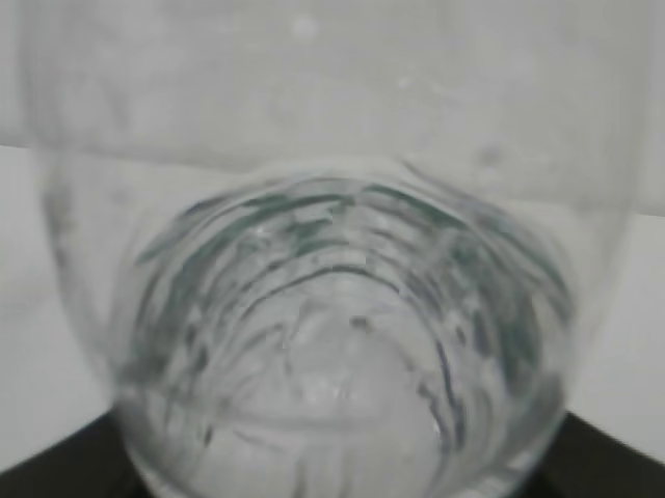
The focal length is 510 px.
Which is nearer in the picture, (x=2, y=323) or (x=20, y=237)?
(x=2, y=323)

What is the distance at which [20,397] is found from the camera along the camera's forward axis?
299 millimetres

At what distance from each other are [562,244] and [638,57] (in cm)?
15.3

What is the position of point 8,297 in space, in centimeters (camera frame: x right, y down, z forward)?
(-24.2, 4.9, 38.2)

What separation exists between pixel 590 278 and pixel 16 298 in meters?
0.420

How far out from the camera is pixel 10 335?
0.346 m

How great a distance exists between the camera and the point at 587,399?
11.07 inches

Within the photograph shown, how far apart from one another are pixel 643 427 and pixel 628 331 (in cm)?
7.5

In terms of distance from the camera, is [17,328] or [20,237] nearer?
[17,328]

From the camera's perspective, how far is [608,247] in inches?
15.85

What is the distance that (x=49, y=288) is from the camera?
38.8 cm

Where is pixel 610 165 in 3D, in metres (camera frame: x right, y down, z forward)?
(0.235, -0.056, 0.439)

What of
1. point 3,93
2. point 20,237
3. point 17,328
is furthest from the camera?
point 3,93

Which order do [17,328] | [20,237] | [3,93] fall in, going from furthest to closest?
[3,93], [20,237], [17,328]

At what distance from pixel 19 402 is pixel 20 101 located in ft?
1.397

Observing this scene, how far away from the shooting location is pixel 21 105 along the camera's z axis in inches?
23.31

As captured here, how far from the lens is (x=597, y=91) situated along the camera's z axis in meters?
0.413

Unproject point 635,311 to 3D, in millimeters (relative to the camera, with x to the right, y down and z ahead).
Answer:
(198, 54, 339)

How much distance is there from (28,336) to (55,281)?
0.062m

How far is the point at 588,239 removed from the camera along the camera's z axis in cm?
41.0

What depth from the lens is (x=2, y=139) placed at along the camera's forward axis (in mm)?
644

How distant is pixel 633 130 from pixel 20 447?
0.479m
